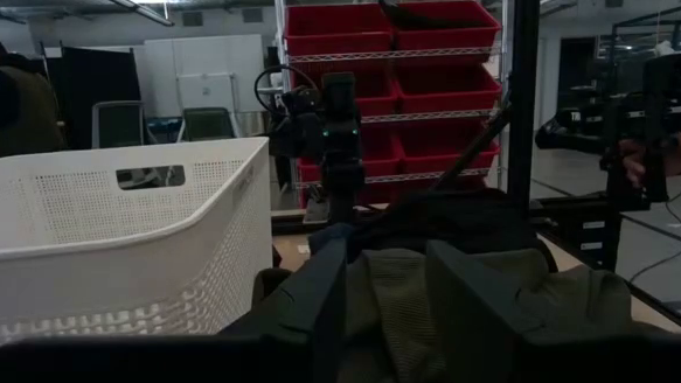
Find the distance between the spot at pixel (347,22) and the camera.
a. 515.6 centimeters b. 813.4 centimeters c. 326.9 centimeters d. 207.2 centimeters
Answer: d
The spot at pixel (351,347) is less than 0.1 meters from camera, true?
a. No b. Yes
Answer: a
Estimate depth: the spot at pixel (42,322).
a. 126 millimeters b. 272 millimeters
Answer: a
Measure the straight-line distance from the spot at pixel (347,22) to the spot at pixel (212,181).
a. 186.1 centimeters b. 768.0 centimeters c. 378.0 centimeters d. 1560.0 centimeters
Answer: a
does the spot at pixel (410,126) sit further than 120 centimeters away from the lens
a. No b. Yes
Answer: b
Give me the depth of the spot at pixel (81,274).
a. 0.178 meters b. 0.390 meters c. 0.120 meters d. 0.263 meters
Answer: c
